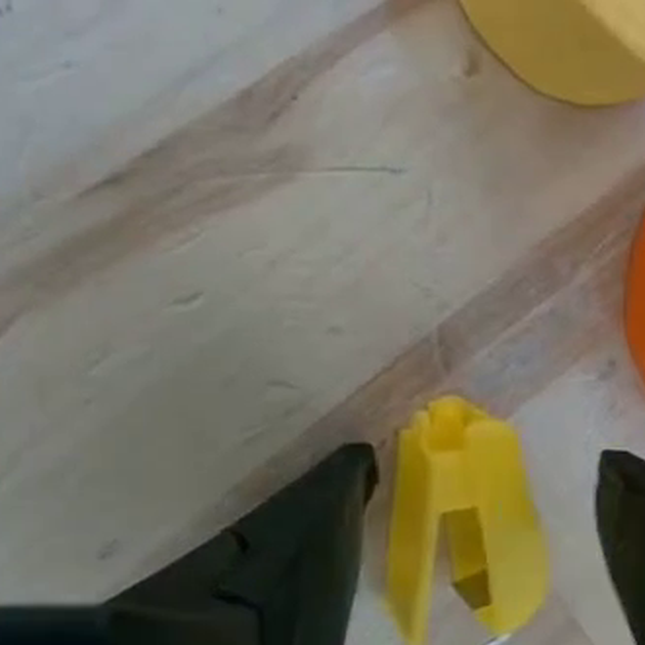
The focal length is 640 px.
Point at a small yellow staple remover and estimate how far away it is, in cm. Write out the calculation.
Pixel: (458, 516)
Edges: (467, 401), (467, 606)
Size in pixels = 606 − 401 = 205 px
True size ≈ 3.5 cm
Depth = focal length × true size / size in pixels = 640 × 3.5 / 205 = 10.9 cm
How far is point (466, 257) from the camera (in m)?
0.111
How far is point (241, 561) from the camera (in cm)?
6.7
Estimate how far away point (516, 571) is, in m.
0.104
